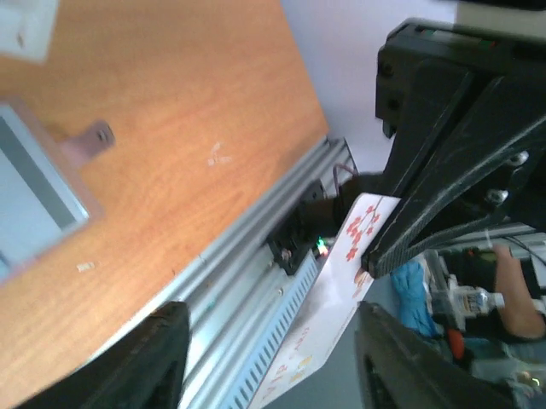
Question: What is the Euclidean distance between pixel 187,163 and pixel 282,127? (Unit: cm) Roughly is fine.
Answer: Approx. 23 cm.

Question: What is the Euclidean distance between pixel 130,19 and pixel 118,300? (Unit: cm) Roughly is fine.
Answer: Approx. 27 cm.

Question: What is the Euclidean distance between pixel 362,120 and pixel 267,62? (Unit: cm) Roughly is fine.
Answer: Approx. 27 cm.

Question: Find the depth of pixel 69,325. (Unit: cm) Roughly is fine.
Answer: Approx. 23 cm.

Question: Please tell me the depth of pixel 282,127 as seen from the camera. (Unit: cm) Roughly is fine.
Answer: Approx. 54 cm.

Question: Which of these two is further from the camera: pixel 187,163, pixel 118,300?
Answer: Pixel 187,163.

